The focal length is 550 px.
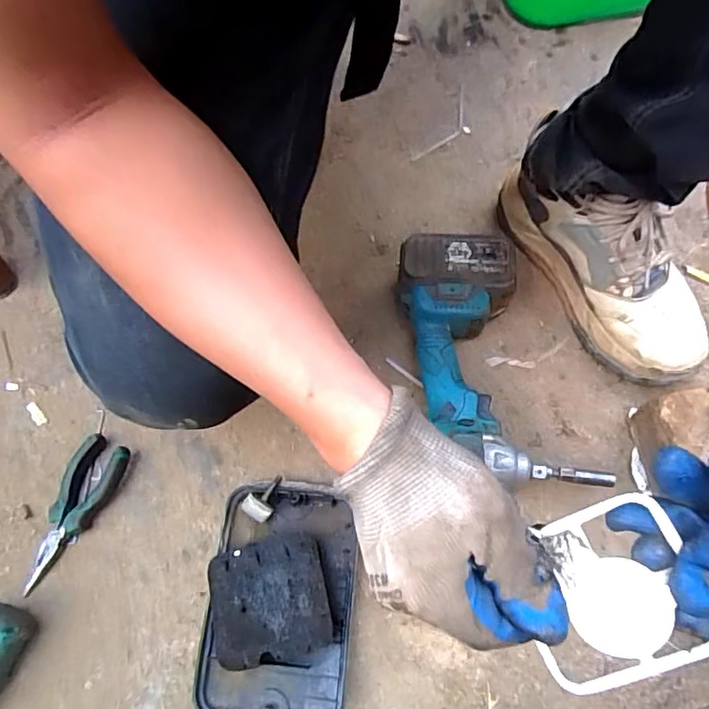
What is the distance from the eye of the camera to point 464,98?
69.2 centimetres

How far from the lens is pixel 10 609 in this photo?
0.434 meters

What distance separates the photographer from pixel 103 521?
0.498m

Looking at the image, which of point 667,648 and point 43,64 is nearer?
point 667,648

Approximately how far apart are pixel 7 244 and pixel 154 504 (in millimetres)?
325

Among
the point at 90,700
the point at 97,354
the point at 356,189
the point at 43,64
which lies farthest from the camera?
the point at 356,189

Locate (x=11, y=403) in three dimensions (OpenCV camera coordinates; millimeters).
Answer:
(-333, 51, 532)

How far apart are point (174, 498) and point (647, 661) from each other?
415mm

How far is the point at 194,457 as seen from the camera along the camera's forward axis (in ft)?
1.731

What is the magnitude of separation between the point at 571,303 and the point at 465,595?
0.411m

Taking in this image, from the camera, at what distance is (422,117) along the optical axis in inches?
27.02

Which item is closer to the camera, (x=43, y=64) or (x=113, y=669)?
(x=43, y=64)

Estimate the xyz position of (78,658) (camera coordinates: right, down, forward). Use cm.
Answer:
(-23.6, 26.1, 43.9)

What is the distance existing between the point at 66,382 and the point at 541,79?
0.644m

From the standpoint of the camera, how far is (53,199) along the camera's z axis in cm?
27.5

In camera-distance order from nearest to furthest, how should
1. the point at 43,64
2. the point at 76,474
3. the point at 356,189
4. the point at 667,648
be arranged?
the point at 667,648, the point at 43,64, the point at 76,474, the point at 356,189

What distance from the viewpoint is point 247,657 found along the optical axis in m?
0.406

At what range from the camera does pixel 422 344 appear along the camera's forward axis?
0.521m

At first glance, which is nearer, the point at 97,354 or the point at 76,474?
the point at 97,354

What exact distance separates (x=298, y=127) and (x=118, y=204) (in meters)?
0.144

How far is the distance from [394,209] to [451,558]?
1.563ft

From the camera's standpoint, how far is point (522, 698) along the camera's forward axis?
1.393 ft

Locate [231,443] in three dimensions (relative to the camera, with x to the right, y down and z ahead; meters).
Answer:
(-0.121, 0.090, 0.532)
